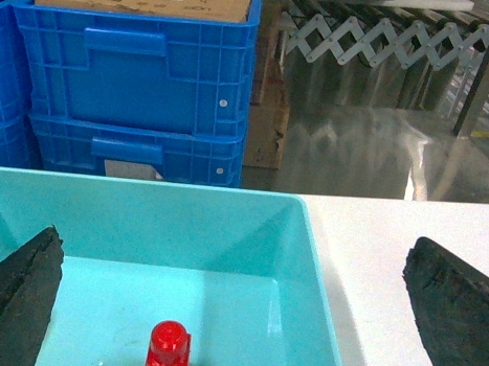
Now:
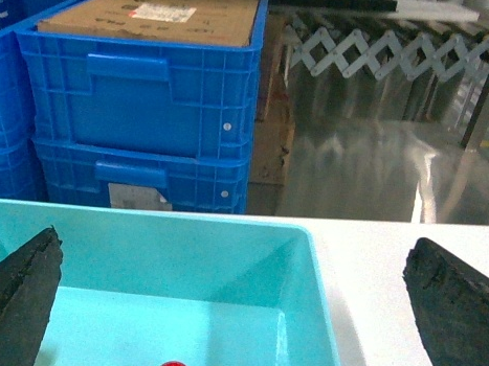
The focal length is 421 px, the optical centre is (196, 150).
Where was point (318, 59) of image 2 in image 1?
[314, 45]
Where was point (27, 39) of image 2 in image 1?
[24, 12]
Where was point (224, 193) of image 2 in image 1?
[219, 170]
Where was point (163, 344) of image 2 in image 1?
[159, 309]
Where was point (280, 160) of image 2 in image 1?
[274, 144]
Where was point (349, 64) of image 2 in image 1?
[344, 51]
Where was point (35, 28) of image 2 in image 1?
[32, 2]
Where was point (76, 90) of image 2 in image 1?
[73, 65]
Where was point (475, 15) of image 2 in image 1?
[470, 4]
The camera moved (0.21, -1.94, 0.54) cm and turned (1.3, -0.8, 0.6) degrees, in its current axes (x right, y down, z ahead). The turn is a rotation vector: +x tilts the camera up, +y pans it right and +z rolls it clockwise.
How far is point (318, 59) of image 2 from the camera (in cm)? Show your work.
Match in image 1: (314, 45)
Lens distortion: small
Without the rotation = (314, 45) rotated by (-1.3, 0.8, -0.6) degrees = (319, 53)
Shift in y = 53 − 59 = -6 px, too small to triangulate
Depth ≈ 146.3 cm
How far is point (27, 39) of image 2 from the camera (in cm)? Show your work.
Match in image 1: (24, 12)
Lens distortion: small
Without the rotation = (24, 12) rotated by (-1.3, 0.8, -0.6) degrees = (31, 25)
Shift in y = 25 − 39 = -14 px
Pixels from centre = 25 − 150 = -125 px
Depth = (focal length × move down − pixels from centre × move ahead) / shift = (421 × (-1.94) − (-125) × 0.54) / (-14) = (-816.74 − (-67.5)) / (-14) = -749.24 / (-14) = 53.5 cm
